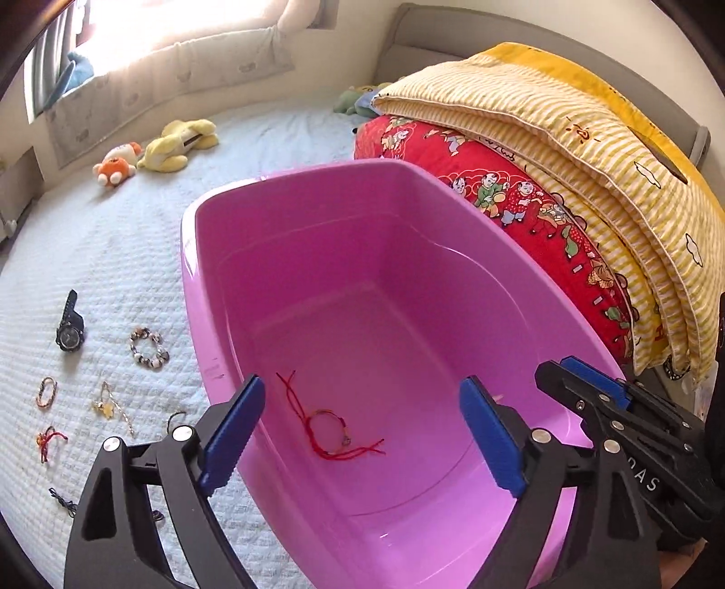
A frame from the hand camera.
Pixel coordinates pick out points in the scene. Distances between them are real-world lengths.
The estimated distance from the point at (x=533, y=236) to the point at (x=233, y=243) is 12.3in.
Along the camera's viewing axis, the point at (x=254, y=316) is 12.8in out.
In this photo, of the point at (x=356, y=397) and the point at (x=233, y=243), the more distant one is the point at (x=356, y=397).
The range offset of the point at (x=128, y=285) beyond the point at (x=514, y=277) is 4.7in.
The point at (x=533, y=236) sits 10.1in from the camera.
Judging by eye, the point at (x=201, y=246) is 6.9in from the camera.
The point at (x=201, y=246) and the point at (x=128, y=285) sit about 12.9in from each other.
